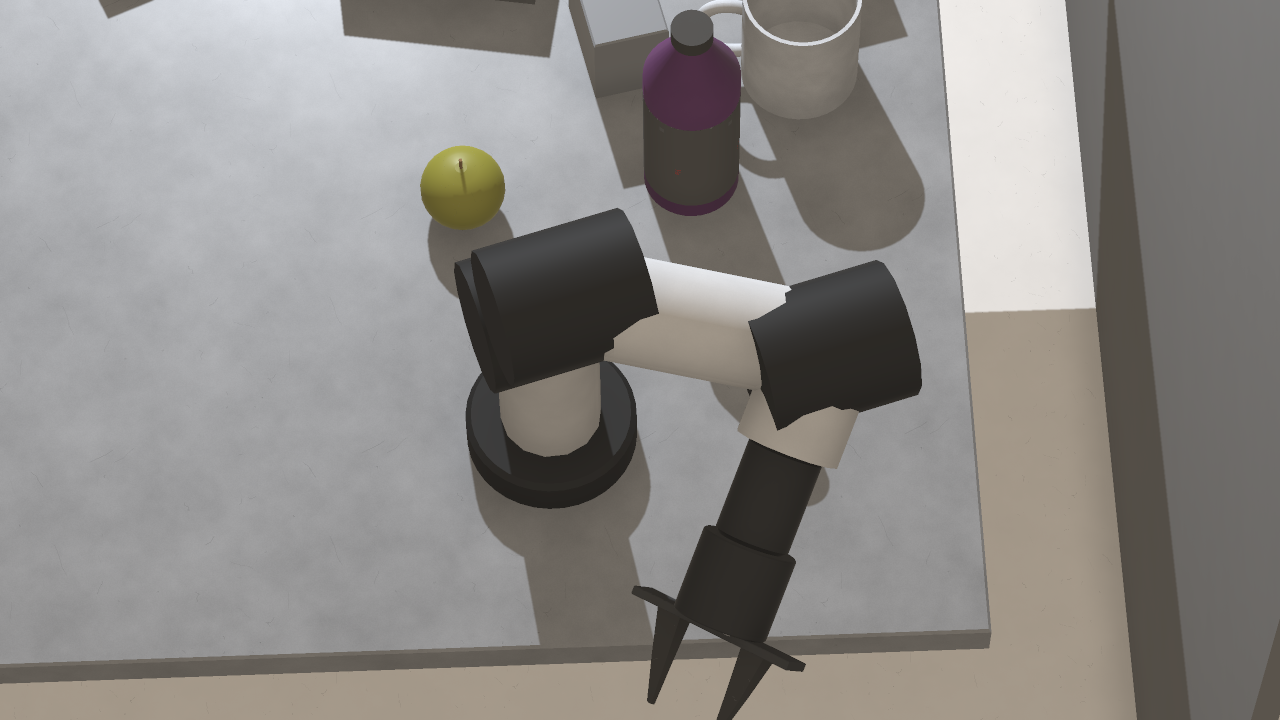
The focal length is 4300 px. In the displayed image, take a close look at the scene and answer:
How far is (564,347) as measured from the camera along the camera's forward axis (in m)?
2.751

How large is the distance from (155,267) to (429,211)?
20.4 cm

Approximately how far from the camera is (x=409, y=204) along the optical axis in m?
3.149

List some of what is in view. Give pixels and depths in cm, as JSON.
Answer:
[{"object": "mug", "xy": [796, 52], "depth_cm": 310.3}]

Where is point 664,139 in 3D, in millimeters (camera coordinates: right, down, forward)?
(17, -157, 3061)

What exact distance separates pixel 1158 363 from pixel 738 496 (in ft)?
2.735

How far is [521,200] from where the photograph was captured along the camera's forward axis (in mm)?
3150

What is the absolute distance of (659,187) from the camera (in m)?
3.124

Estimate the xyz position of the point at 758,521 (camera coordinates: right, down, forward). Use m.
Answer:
(0.077, 0.105, 2.790)

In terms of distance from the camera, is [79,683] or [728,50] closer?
[728,50]

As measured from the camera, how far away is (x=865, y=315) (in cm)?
276.3

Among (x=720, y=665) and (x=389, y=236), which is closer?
(x=389, y=236)

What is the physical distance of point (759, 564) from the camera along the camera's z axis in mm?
2787

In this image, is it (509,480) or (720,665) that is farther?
(720,665)

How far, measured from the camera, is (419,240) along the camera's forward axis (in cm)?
313.4

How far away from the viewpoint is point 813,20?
3.214m

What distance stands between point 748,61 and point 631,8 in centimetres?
9.4

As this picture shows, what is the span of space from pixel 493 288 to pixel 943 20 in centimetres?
146.7
